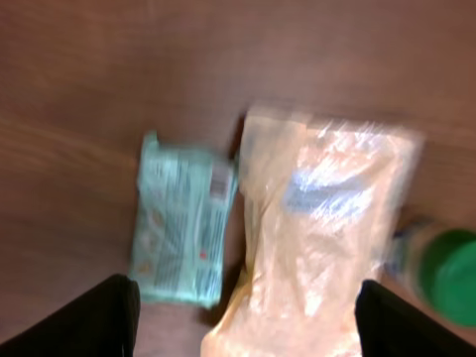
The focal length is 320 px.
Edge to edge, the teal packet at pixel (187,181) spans 6.6 centimetres.
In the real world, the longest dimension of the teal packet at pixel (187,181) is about 11.9 centimetres.
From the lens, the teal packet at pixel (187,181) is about 24.2 centimetres away.
